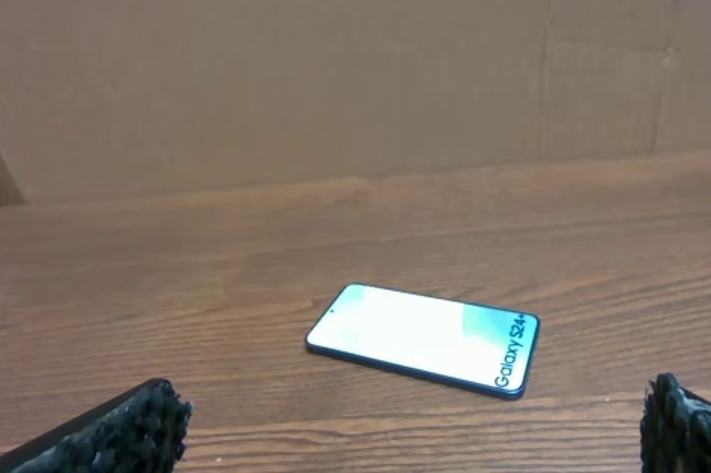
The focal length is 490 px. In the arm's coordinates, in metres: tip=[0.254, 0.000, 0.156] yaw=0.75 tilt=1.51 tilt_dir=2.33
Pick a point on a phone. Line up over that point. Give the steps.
Phone: at (426, 340)
Spot straight below the gripper: below the image
Error right in the image ≈ -0.006 m
Error up in the image ≈ 0.194 m
Image right, in the arm's axes = (cos(yaw), sin(yaw)) = (cos(0.75), sin(0.75)) = (0.732, 0.682)
Image up, in the arm's axes = (-sin(yaw), cos(yaw)) = (-0.682, 0.732)
Move = error right · image right + error up · image up = -0.006 · (0.732, 0.682) + 0.194 · (-0.682, 0.732) = (-0.137, 0.138) m
Goal = tip + move = (0.254, 0.000) + (-0.137, 0.138) = (0.117, 0.138) m
Distance to move = √((-0.137)² + 0.138²) = 0.194 m
Lined up to begin with (within 0.02 m)? 0.194 ≥ 0.02, so no
